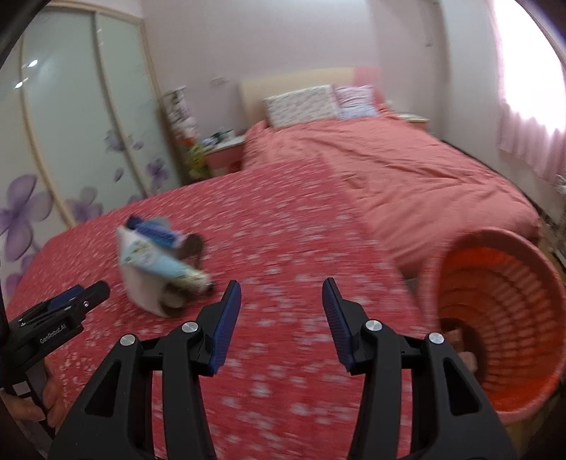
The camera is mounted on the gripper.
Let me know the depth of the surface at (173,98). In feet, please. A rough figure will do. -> 6 ft.
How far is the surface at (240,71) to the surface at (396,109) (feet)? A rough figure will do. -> 6 ft.
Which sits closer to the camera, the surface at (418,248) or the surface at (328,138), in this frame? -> The surface at (418,248).
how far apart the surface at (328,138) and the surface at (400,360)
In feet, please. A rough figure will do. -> 5 ft.
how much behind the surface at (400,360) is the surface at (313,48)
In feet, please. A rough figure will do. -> 5 ft.
